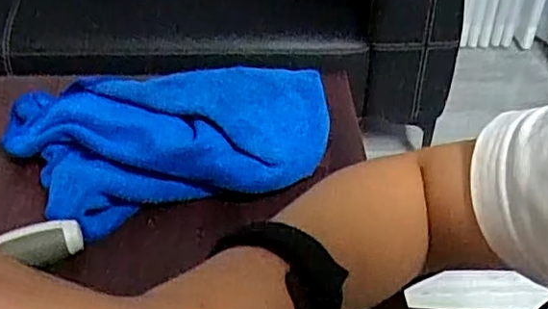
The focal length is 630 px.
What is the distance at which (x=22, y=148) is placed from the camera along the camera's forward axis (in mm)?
485

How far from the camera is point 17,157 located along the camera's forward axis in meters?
0.491

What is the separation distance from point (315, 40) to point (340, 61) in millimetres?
74

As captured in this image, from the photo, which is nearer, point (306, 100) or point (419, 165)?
point (419, 165)

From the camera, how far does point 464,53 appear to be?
2.332 metres

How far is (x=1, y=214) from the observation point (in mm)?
470

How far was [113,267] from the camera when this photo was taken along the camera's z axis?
451mm

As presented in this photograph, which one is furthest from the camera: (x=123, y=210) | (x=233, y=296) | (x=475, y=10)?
(x=475, y=10)

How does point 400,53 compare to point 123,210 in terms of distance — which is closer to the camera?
point 123,210

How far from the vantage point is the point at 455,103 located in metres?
2.138

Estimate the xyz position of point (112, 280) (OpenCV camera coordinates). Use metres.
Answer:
(-0.115, 0.090, 0.450)

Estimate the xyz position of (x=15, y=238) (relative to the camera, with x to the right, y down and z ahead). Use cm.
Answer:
(-16.4, 5.3, 40.2)

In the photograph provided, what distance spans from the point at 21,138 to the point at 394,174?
0.298 metres

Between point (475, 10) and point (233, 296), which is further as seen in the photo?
point (475, 10)

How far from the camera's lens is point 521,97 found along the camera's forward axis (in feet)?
7.704

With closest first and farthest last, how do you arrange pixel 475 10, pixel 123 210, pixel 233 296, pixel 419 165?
pixel 233 296 → pixel 419 165 → pixel 123 210 → pixel 475 10

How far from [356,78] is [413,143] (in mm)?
394

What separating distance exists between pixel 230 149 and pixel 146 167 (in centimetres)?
6.1

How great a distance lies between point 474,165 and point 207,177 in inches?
7.65

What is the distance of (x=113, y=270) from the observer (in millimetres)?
451

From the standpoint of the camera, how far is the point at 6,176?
1.625 ft

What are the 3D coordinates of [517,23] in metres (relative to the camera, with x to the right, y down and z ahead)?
(0.928, -0.498, 2.399)

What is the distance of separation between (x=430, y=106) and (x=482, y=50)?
87.3 cm
